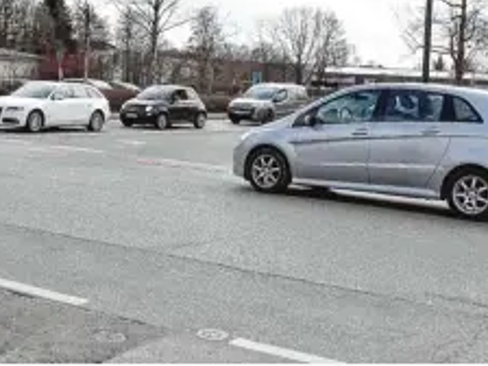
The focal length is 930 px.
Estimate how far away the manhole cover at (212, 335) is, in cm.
556.6
